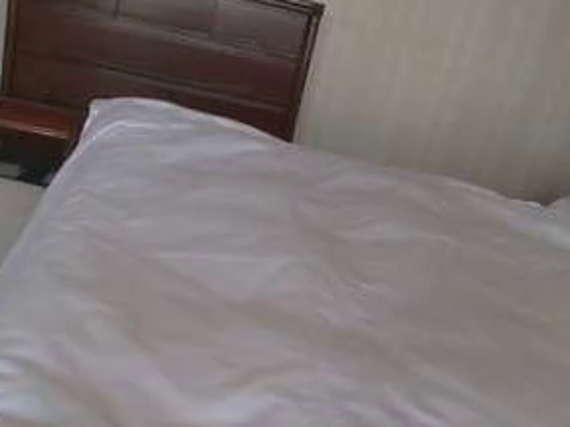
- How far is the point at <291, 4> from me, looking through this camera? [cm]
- 304.1cm
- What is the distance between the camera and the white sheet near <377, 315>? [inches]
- 33.6in
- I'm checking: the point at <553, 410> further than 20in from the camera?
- Yes
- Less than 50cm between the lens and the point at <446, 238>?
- No
